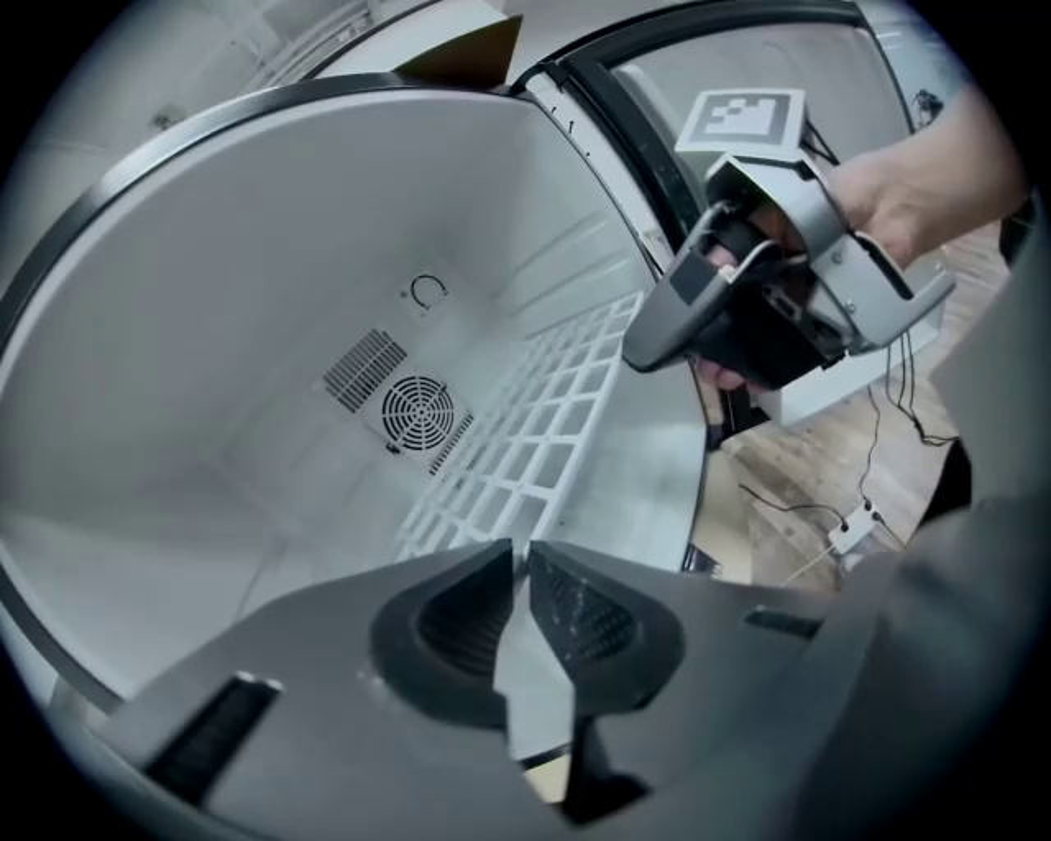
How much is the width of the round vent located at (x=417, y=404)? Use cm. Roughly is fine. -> 8cm
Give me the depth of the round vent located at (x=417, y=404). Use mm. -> 260mm
